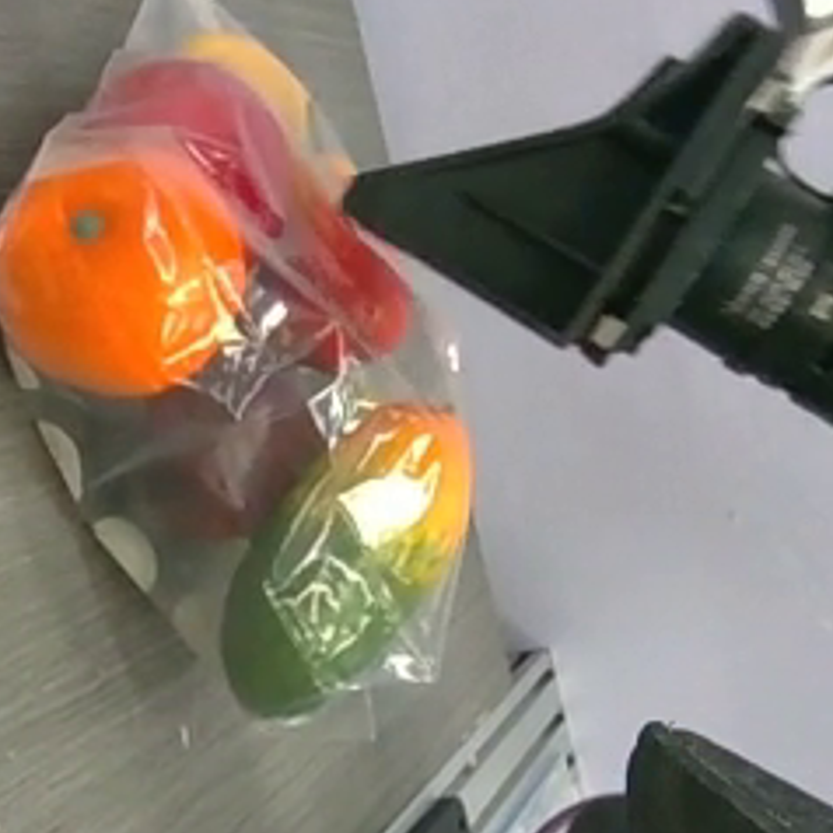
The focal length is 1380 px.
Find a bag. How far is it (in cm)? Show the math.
Location: (232, 369)
Endpoints: (87, 103), (402, 681)
Apparent size = √((402 − 87)² + (681 − 103)²) = 658 px
Physical size ≈ 21.7 cm
Depth = focal length × physical size / apparent size = 1380 × 21.7 / 658 = 45.5 cm
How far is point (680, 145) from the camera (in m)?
0.375
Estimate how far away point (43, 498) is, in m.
0.459
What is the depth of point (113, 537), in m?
0.471
